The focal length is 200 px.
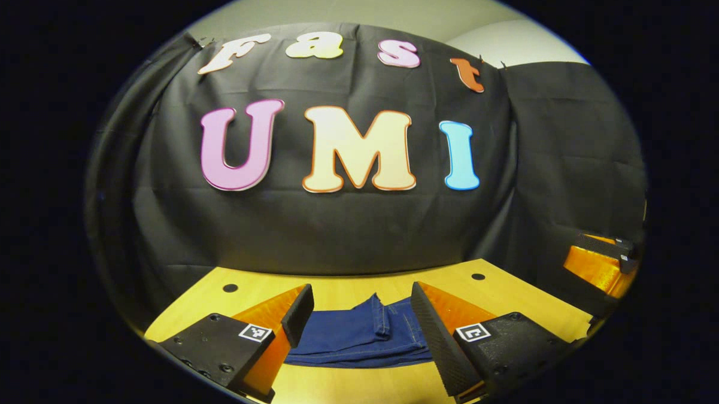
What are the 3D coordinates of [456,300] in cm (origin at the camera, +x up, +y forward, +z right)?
(-7.0, 9.3, 6.0)

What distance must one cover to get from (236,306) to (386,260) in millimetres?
510

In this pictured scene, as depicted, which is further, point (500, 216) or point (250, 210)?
point (500, 216)

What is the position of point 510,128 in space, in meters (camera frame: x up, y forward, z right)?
(0.392, 0.614, 0.693)

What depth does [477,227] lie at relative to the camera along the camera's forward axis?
2.128 feet

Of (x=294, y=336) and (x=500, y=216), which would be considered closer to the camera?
(x=294, y=336)

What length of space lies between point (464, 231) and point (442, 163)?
12.08 inches

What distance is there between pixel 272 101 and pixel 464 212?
2.521 feet

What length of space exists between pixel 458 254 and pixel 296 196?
63.8cm

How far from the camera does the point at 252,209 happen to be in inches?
19.98

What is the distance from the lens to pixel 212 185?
1.543 ft

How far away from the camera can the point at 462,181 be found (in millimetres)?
602

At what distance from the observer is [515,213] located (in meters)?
0.640

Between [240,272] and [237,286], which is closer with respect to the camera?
[237,286]

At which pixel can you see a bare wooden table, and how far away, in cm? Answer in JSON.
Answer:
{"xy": [346, 289], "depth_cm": 53.8}

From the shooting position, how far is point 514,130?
1.991ft

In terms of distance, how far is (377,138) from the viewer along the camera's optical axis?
545 millimetres

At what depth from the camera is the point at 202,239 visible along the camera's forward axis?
0.502m
